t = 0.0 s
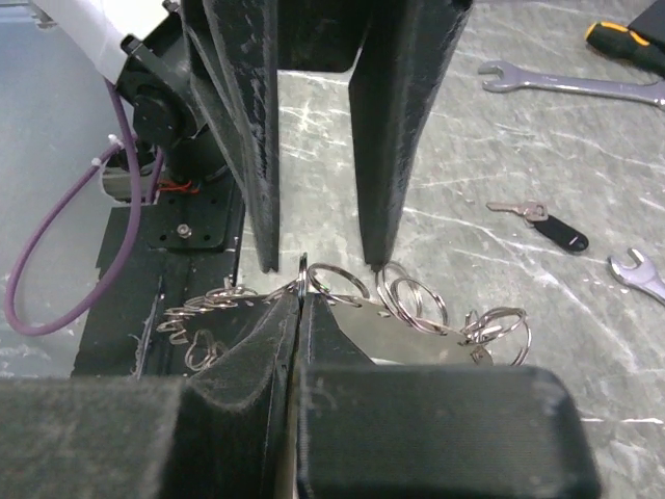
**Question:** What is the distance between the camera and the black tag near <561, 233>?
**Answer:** 39.6 centimeters

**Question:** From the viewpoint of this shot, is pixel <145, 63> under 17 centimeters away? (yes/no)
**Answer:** no

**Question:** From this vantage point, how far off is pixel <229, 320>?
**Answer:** 35.9 centimeters

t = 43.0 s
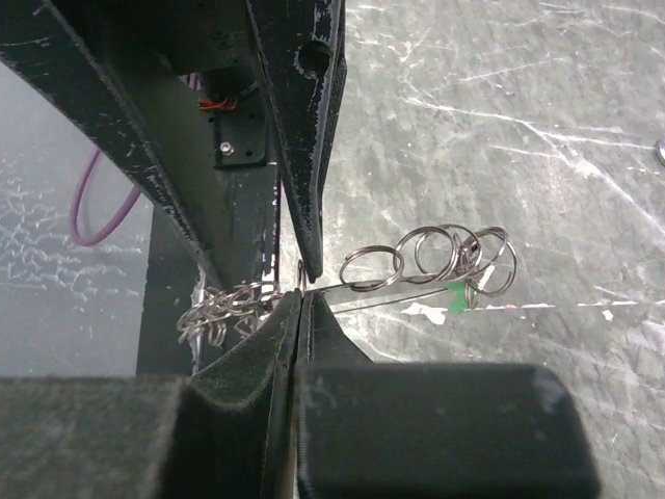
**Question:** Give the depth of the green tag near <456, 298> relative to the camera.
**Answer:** 35.9 centimeters

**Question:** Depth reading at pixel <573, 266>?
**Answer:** 35.4 centimeters

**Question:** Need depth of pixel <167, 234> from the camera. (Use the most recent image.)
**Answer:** 40.8 centimeters

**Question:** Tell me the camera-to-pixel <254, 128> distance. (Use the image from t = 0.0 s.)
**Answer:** 11.8 centimeters

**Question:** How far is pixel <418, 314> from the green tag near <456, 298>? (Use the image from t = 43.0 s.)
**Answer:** 3.3 centimeters

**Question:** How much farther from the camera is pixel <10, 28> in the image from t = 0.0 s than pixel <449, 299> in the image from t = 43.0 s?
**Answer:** 22.2 centimeters

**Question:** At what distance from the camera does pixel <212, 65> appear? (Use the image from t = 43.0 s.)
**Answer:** 15.4 centimeters

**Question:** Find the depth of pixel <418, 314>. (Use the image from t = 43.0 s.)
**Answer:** 36.0 centimeters

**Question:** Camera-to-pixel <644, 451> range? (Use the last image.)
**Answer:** 31.0 centimeters

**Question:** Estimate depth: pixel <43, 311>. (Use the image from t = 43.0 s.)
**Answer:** 40.5 centimeters

